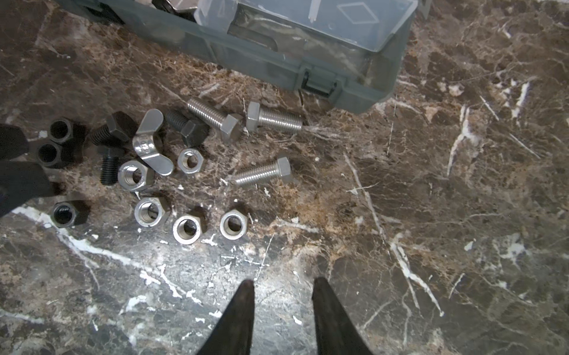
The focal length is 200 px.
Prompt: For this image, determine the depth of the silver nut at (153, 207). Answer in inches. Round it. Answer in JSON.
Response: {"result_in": 7}

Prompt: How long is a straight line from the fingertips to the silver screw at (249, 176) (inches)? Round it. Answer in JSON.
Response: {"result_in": 4}

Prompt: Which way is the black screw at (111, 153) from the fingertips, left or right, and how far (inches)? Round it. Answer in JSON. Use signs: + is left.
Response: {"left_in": 6}

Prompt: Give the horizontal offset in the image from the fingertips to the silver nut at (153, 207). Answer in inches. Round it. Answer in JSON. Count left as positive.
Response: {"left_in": 5}

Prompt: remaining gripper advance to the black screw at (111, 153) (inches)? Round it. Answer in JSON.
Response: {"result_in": 4}

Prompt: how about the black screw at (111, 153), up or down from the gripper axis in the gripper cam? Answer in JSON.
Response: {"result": "up"}

